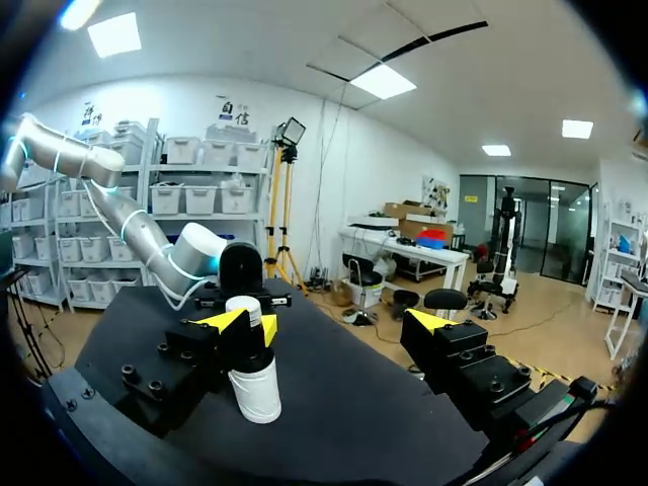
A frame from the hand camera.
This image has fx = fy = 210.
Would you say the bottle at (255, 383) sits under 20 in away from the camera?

Yes.

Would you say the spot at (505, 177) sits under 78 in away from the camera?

No.

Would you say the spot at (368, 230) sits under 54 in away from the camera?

No.

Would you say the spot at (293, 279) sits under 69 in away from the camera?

No.

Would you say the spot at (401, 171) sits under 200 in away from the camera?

Yes.

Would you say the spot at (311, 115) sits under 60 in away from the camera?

No.

